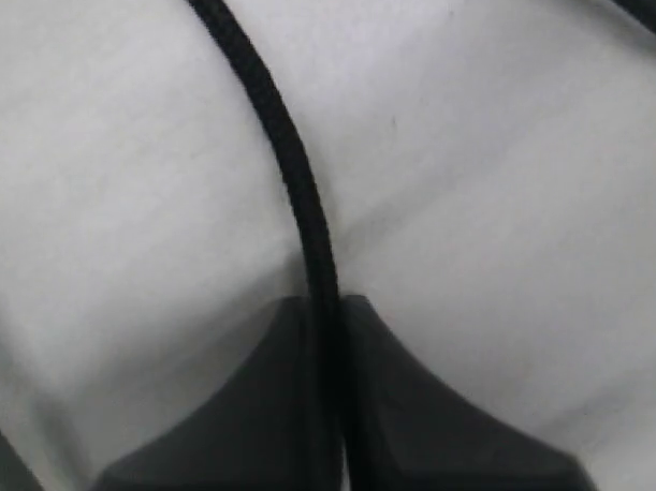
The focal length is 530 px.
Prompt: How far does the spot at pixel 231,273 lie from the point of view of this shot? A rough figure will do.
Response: 122 millimeters

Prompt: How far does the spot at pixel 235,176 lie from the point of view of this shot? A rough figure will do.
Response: 118 millimeters

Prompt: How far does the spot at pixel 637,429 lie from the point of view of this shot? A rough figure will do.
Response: 132 millimeters

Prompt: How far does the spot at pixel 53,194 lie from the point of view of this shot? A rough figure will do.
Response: 117 millimeters

